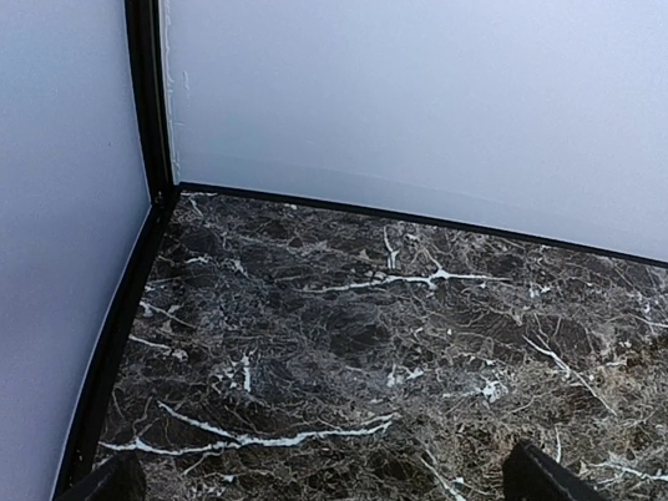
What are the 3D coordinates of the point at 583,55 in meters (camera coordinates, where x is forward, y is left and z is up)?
(0.419, -0.303, 0.233)

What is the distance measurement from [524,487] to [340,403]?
0.34 metres

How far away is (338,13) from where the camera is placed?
0.41 meters

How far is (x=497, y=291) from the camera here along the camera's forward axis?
0.53 metres

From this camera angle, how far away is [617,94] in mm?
449

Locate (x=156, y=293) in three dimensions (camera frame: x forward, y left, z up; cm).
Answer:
(44.7, 19.8, -4.8)

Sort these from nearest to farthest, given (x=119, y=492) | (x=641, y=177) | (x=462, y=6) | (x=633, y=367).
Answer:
(x=119, y=492), (x=462, y=6), (x=633, y=367), (x=641, y=177)

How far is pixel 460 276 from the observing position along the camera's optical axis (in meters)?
0.54

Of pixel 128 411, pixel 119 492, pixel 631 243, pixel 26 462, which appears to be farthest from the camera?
pixel 631 243

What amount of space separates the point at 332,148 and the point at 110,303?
0.34 metres

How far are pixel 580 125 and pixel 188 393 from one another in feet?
1.87

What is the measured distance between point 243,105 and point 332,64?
12.1cm

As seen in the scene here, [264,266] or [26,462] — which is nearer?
[26,462]

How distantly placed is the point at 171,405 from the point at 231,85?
1.196ft

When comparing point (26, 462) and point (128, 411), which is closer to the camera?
point (26, 462)

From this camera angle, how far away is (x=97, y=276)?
1.384 ft

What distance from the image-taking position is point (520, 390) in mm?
443

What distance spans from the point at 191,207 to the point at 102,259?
0.472 ft

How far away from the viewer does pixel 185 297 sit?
45.1 centimetres

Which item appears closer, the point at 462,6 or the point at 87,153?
the point at 87,153

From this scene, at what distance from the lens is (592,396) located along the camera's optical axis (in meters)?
0.45

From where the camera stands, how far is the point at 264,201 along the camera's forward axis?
22.30 inches

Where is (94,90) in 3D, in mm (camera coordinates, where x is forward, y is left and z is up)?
(347, 229, 155)
